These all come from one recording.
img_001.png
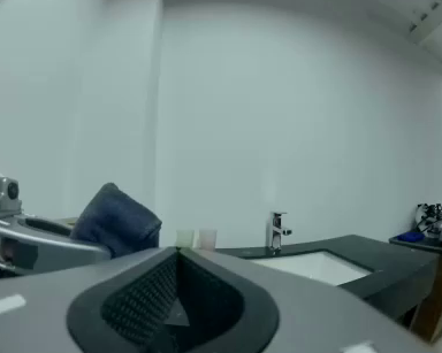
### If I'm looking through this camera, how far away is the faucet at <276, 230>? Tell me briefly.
0.741m from the camera.

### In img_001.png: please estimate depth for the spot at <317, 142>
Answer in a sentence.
It's about 0.912m away.

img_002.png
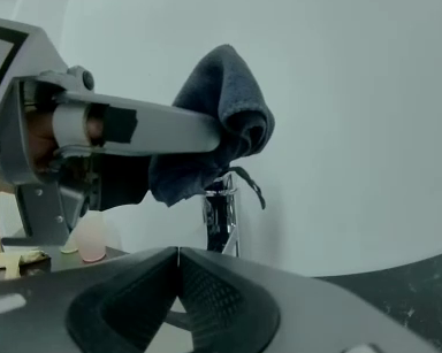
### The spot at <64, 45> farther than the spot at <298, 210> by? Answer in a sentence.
That's about 0.096m.

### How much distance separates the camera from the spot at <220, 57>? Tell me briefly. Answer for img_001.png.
About 0.895m.

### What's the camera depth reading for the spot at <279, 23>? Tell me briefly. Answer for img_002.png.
Close to 0.221m.

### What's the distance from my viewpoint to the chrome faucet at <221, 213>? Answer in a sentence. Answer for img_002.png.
The camera is 0.191m from the chrome faucet at <221, 213>.

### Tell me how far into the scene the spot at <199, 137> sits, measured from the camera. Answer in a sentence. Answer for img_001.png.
I'd estimate 0.825m.

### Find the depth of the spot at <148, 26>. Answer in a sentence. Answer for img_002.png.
The depth is 0.272m.

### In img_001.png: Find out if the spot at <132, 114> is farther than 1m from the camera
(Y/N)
N

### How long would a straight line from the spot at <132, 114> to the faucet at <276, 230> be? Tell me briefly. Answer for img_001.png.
roughly 0.765m

